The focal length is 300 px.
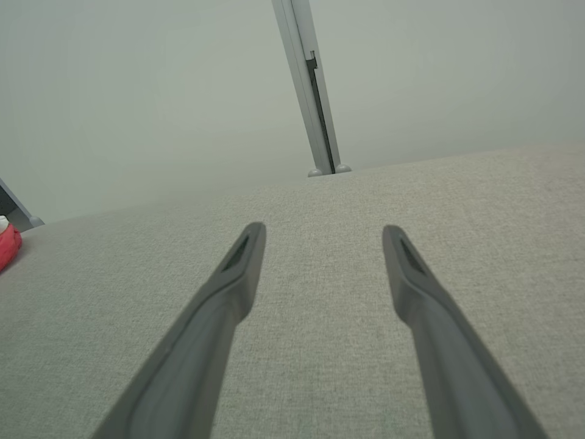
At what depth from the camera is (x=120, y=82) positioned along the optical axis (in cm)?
73.7

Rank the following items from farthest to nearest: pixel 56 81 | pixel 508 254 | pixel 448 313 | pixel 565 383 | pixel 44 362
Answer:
pixel 56 81, pixel 44 362, pixel 508 254, pixel 565 383, pixel 448 313

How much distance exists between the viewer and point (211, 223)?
0.398 m

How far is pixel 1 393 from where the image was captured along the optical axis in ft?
0.863

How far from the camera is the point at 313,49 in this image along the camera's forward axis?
0.606 m

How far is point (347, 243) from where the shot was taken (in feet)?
0.933

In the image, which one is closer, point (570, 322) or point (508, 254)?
point (570, 322)

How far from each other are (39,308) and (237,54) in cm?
55.6

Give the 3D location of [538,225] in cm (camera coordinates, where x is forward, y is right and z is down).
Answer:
(23.7, 21.7, 0.6)

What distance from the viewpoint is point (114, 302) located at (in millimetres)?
314

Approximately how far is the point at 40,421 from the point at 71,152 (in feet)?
2.825

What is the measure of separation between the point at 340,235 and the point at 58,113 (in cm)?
89.1

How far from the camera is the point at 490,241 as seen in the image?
0.781ft

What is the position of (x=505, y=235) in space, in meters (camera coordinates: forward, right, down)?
(0.238, 0.184, 0.014)

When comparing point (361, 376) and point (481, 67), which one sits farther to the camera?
point (481, 67)

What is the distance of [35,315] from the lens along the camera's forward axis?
0.337 m

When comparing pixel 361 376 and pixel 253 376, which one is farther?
pixel 253 376

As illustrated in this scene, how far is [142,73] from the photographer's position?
71.3 centimetres

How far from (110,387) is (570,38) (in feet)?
2.726

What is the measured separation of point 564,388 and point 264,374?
17.8 centimetres

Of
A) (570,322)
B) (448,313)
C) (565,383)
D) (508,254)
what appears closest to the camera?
(448,313)

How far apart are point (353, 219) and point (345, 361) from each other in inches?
6.21

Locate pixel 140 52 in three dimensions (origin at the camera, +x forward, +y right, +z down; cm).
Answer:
(68.5, -33.4, -36.9)
